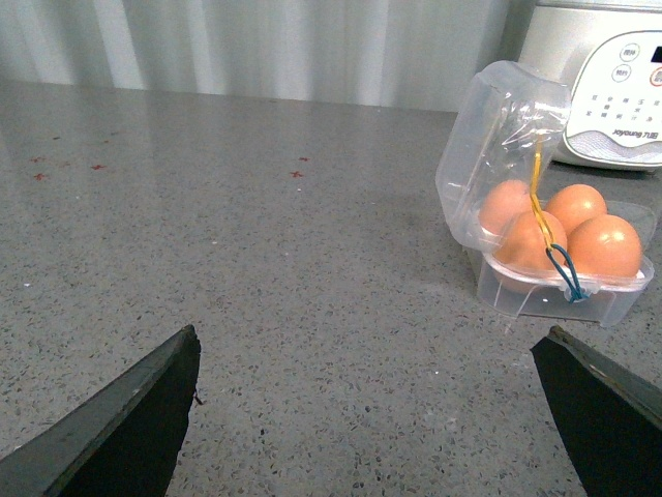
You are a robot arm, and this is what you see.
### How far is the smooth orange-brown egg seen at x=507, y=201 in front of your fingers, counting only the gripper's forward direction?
133 millimetres or so.

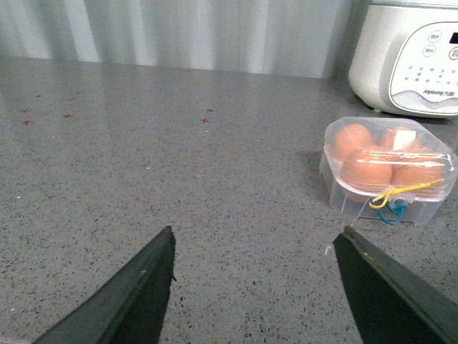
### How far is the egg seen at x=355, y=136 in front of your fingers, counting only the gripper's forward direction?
179 millimetres or so.

